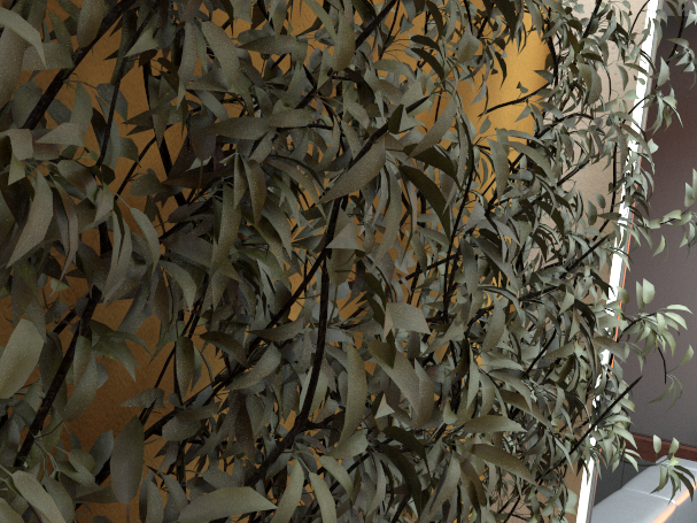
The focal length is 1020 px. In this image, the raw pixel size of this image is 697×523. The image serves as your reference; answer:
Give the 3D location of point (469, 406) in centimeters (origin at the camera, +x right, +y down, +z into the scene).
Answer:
(14, 17, 118)

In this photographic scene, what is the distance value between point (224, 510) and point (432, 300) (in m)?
1.28

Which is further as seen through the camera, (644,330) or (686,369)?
(686,369)

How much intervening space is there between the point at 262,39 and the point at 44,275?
13.1 inches

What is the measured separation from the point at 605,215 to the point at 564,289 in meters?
0.98

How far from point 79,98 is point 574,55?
137 cm

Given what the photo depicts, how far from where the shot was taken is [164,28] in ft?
3.39

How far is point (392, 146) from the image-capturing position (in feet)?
3.80

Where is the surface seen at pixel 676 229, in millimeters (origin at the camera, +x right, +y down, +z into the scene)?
(1853, -185, 5818)

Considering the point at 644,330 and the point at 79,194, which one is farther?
the point at 644,330

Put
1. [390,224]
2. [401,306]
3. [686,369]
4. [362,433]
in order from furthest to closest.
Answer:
1. [686,369]
2. [362,433]
3. [401,306]
4. [390,224]

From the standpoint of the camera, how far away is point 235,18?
3.23 feet

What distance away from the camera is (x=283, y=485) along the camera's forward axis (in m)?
1.30

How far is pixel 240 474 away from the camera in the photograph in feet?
4.02

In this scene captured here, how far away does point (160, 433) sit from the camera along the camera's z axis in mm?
1222

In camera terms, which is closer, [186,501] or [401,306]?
[401,306]

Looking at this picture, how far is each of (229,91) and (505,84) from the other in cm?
170

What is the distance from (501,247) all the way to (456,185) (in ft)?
1.16

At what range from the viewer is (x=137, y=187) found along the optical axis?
97cm

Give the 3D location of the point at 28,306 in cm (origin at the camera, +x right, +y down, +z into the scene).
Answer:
(-29, 4, 93)

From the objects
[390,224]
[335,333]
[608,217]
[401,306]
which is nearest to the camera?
[390,224]

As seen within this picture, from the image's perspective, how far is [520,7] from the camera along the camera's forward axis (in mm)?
1642

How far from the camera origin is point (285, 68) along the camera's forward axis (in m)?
1.66
